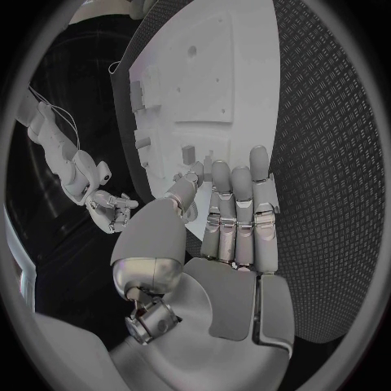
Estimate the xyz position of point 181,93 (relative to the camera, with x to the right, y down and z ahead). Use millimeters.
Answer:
(-24, -125, 142)

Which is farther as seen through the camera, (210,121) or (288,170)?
(210,121)

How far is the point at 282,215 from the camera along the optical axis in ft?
0.394

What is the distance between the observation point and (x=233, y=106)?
0.107m

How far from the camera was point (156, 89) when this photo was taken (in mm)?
169

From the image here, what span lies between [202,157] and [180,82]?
10.2 centimetres

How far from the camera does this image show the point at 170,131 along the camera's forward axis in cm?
20.2

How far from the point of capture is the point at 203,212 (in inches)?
9.04

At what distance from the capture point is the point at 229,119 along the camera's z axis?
11.2cm

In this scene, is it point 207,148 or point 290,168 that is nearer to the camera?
point 290,168

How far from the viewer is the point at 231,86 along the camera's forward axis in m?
0.095

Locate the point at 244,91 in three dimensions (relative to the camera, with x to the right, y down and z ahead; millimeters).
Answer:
(51, -91, 94)

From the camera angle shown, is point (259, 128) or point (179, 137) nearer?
point (259, 128)

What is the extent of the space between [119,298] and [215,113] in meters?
0.962

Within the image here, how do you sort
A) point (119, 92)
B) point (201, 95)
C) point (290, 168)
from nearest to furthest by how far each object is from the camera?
point (290, 168)
point (201, 95)
point (119, 92)

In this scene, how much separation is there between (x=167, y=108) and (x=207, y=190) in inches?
5.79

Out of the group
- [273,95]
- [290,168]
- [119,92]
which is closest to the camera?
[273,95]

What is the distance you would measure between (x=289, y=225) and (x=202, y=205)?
0.156 metres

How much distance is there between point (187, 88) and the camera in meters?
0.130

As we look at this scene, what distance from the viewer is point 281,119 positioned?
0.278 ft

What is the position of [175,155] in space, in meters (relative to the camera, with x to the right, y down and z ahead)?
(-0.042, -0.065, 0.211)

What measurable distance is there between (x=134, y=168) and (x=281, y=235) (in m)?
0.564

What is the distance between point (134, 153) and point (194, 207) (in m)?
0.345
